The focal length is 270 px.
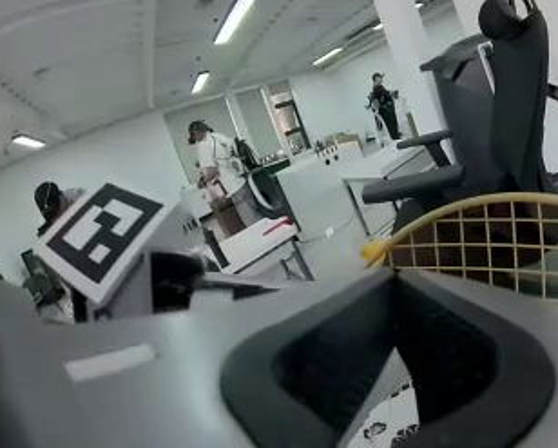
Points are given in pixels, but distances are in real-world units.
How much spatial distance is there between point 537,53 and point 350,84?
17.068 ft

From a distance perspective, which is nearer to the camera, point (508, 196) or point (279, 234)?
point (508, 196)

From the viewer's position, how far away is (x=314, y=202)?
12.549ft

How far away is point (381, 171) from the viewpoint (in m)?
1.510

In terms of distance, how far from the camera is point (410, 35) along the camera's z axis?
1.411 m

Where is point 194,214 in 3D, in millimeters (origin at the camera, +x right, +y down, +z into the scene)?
(-1657, -139, 5847)

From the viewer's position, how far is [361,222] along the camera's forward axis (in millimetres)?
2003

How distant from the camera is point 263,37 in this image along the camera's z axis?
386.2 cm

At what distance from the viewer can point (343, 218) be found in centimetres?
303.0

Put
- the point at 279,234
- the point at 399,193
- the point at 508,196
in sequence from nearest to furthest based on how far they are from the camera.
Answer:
the point at 508,196
the point at 399,193
the point at 279,234

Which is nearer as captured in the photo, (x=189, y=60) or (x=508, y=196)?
(x=508, y=196)

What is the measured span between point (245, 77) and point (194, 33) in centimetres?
168.8

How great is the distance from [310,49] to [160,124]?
3.302 m

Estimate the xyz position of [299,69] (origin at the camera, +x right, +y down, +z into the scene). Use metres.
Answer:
(0.221, -2.826, 4.695)

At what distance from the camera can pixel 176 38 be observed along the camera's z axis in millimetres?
3221

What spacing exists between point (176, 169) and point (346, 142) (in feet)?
11.239

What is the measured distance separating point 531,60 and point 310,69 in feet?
16.725

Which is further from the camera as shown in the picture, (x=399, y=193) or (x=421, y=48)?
(x=421, y=48)

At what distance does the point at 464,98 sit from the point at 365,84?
4.510 m

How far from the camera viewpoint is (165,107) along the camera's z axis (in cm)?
534.7

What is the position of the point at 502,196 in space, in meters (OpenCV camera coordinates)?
(0.272, -0.017, 0.266)

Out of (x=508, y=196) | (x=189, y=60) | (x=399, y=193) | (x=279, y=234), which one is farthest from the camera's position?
(x=189, y=60)

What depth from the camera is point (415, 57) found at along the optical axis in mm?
1452
